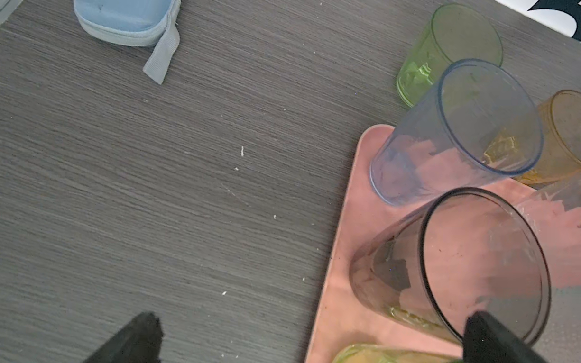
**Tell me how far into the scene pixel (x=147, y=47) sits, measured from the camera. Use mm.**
It's 321 mm away.

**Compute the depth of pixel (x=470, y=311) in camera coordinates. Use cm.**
It's 22.2 cm away.

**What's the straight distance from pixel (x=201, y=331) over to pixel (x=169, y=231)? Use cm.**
Close to 8.0 cm.

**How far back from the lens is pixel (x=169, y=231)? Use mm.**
283 mm.

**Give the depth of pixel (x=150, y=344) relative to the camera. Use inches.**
About 3.9 in.

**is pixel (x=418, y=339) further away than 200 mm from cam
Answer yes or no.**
yes

